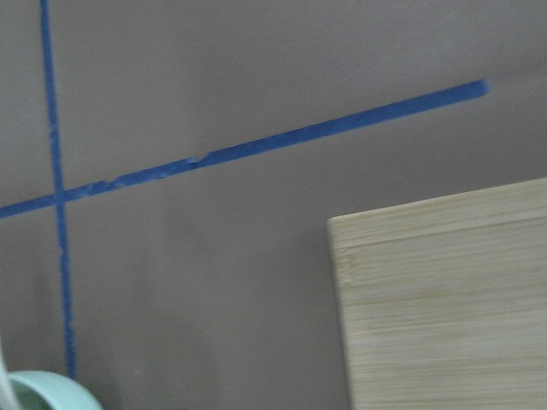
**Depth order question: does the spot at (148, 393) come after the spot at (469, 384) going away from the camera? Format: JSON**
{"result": true}

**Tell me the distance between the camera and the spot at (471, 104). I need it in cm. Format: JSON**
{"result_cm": 23.8}

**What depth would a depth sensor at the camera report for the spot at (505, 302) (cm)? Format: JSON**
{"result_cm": 20.8}

